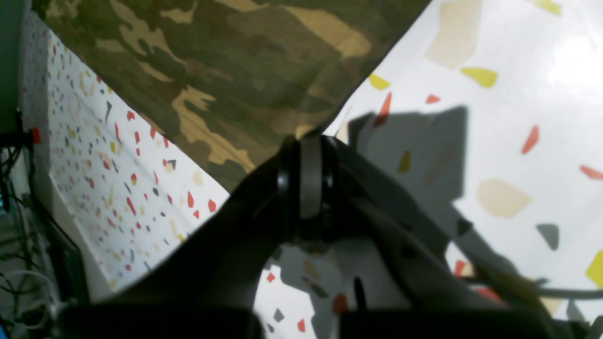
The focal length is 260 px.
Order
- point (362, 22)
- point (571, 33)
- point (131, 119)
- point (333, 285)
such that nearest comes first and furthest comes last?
1. point (571, 33)
2. point (362, 22)
3. point (333, 285)
4. point (131, 119)

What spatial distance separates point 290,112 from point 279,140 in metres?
0.016

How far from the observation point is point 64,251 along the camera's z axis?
16.22 inches

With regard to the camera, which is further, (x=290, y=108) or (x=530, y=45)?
(x=290, y=108)

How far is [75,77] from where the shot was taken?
250mm

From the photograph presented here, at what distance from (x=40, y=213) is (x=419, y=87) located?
27.79 inches

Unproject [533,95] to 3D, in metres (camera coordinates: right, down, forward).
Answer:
(0.068, -0.023, 0.076)

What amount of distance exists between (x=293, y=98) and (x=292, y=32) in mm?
28

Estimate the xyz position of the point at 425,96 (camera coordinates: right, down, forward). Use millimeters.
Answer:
(43, -27, 92)

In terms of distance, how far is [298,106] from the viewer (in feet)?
0.403

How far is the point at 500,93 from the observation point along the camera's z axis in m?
0.080

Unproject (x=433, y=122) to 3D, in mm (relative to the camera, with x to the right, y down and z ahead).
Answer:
(46, -18, 93)

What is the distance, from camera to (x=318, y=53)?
0.356ft

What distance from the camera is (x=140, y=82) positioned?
0.191m

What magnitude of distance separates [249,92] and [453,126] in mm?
98

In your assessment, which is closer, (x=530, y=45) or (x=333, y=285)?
(x=530, y=45)

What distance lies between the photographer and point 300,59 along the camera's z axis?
0.374ft

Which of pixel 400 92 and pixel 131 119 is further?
pixel 131 119

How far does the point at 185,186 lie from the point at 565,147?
200 mm

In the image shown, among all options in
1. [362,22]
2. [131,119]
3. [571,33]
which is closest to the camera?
[571,33]

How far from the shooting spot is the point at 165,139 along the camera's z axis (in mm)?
190

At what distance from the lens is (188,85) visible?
0.162 metres

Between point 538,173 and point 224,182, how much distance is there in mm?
154
